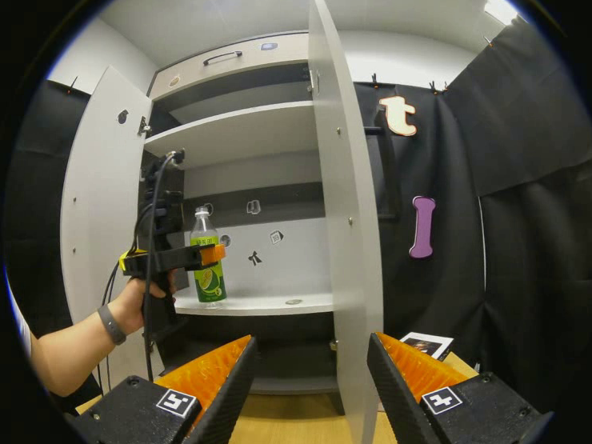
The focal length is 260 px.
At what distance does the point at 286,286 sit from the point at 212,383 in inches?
26.28

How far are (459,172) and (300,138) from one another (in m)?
0.942

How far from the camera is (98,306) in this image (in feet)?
1.263

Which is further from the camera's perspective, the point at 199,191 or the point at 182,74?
the point at 199,191

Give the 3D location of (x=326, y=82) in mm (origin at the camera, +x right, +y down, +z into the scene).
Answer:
(35, -202, 272)

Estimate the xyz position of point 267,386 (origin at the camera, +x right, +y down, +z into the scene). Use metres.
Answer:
(-0.071, 0.426, 0.461)

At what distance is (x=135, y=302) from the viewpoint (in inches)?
11.04

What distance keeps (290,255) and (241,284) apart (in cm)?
19.8

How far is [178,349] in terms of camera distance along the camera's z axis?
0.660m

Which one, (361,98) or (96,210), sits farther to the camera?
(361,98)

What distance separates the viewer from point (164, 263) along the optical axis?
0.981 feet

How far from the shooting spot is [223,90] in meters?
0.610

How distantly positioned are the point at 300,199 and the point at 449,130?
3.413 ft

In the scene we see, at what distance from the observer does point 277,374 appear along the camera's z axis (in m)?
0.519

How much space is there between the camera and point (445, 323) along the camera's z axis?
40.94 inches

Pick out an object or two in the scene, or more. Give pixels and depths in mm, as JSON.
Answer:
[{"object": "bottle", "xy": [210, 284], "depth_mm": 537}, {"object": "small card", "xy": [426, 344], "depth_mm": 561}]

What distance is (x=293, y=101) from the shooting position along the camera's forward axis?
0.706 metres

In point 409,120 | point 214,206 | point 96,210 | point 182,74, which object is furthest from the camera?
point 409,120
